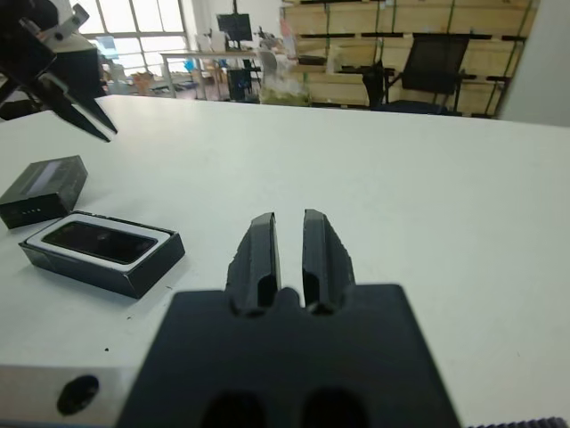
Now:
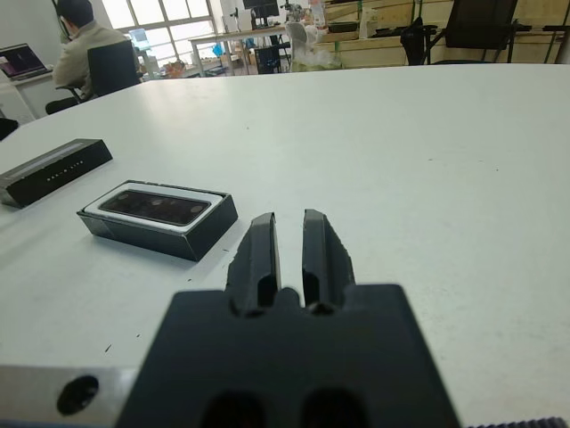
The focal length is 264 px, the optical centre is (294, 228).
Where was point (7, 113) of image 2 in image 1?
out of view
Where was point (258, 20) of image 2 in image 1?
[231, 43]
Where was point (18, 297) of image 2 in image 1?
out of view
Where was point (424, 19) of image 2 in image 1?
[384, 61]
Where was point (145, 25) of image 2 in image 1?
[115, 33]
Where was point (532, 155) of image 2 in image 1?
[446, 207]
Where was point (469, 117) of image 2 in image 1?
[403, 166]
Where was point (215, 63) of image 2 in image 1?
[185, 78]
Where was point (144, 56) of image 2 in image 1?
[110, 64]
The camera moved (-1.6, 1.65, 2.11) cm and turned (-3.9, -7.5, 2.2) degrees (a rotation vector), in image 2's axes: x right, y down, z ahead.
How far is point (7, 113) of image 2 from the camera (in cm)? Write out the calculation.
Same point in image 1: out of view, so can't triangulate
Depth ≈ 205.2 cm
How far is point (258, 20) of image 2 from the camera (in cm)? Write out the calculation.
Same point in image 1: (231, 43)
Lens distortion: small
With the camera's turn undone = (231, 43) rotated by (3.9, 7.5, -2.2) degrees = (257, 22)
Shift in y = 22 − 20 = 2 px, too small to triangulate
Depth ≈ 335.7 cm
